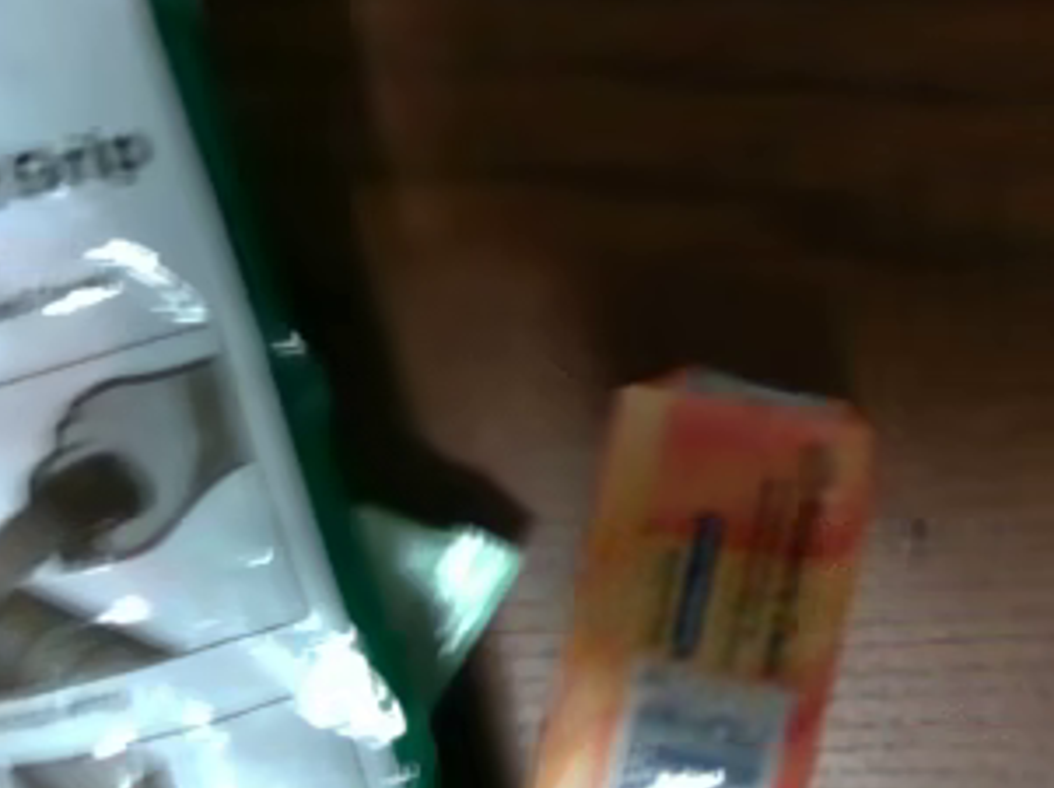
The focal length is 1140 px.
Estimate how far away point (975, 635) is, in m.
0.157
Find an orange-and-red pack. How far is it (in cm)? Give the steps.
Position in the image: (733, 499)
Opposite edges: (555, 712), (810, 772)
Span in pixels = √((810 − 555)² + (772 − 712)²) = 262 px
Physical span ≈ 2.6 cm
Depth = focal length × physical span / span in pixels = 1140 × 2.6 / 262 = 11.3 cm
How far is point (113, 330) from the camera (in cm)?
13.8
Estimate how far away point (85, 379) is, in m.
0.139
